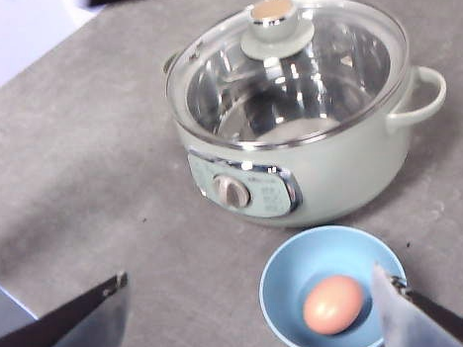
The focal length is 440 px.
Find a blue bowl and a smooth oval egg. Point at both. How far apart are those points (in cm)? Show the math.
Blue bowl: pixel (319, 253), depth ≈ 41.4 cm
Smooth oval egg: pixel (333, 303), depth ≈ 37.5 cm
Difference in the image plane ≈ 3.7 cm
Depth difference = 41.4 - 37.5 = 3.9 cm
Straight-line distance = √(difference in the image plane² + depth difference²) = √(3.7² + 3.9²) = 5.4 cm
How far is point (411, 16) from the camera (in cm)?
67.1
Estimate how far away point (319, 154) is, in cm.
37.4
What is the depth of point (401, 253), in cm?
43.3
